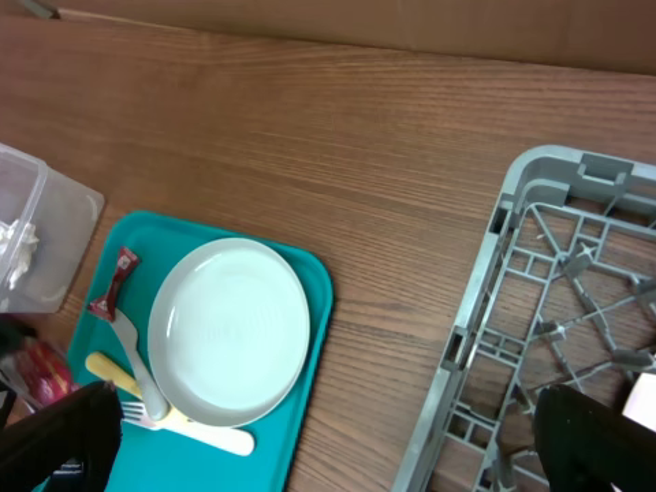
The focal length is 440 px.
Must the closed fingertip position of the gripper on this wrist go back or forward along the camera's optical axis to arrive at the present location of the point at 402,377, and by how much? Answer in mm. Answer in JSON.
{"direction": "forward", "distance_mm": 297}

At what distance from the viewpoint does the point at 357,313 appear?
1.375 feet

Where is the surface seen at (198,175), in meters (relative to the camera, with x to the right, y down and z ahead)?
(-0.153, -0.083, 0.524)

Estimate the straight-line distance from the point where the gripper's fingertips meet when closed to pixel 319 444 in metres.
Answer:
0.343

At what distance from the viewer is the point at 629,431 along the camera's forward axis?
7.0 centimetres

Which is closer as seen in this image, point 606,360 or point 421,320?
point 606,360

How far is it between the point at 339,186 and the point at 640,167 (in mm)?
257

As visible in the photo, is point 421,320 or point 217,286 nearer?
point 421,320

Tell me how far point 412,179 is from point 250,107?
0.217 meters

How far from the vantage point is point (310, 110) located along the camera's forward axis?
48.8 centimetres

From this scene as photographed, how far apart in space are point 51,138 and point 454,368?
2.097ft

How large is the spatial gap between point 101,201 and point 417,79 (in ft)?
1.344

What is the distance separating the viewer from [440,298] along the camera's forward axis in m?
0.396

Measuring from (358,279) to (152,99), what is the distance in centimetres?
37.7

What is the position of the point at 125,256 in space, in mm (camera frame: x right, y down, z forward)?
(-238, 12, 518)

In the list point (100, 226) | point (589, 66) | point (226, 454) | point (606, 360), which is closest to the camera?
point (606, 360)

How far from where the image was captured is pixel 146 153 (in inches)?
22.09

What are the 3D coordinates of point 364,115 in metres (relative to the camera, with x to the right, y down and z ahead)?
(0.038, -0.137, 0.464)

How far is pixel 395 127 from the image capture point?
44.8 cm

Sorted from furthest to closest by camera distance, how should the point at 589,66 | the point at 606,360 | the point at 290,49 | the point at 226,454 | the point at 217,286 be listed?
the point at 290,49 > the point at 217,286 > the point at 226,454 > the point at 589,66 > the point at 606,360

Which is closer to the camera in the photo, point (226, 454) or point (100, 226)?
point (226, 454)

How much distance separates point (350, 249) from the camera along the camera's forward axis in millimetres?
436

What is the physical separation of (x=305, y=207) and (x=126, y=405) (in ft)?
0.942

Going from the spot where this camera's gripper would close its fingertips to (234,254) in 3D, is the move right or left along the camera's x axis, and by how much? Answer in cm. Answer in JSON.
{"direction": "left", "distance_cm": 9.8}

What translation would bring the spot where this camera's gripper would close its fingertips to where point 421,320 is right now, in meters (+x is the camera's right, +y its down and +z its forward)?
(0.084, 0.032, 0.302)

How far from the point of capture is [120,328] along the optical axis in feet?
1.649

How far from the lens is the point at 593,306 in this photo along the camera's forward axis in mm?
345
